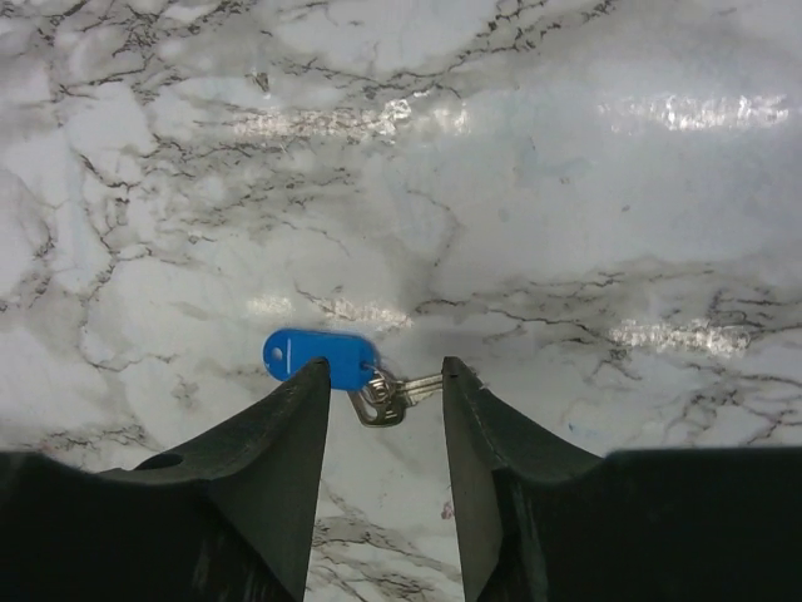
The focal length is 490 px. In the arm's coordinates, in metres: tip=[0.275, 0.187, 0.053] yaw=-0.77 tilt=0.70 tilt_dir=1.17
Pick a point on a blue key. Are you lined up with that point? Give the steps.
Blue key: at (291, 348)
Where the gripper would land if lowered vertically: (418, 332)
Error right in the image ≈ -0.052 m
Error up in the image ≈ -0.009 m
Image right, in the arm's axes = (cos(yaw), sin(yaw)) = (cos(-0.77), sin(-0.77)) = (0.718, -0.696)
Image up, in the arm's axes = (-sin(yaw), cos(yaw)) = (0.696, 0.718)
Move = error right × image right + error up × image up = -0.052 × (0.718, -0.696) + (-0.009) × (0.696, 0.718) = (-0.044, 0.030) m
Target = tip + move = (0.275, 0.187) + (-0.044, 0.030) = (0.231, 0.217) m
Length of the move = √((-0.044)² + 0.030²) = 0.053 m
Lined up (within 0.02 m)? 0.053 ≥ 0.02, so no
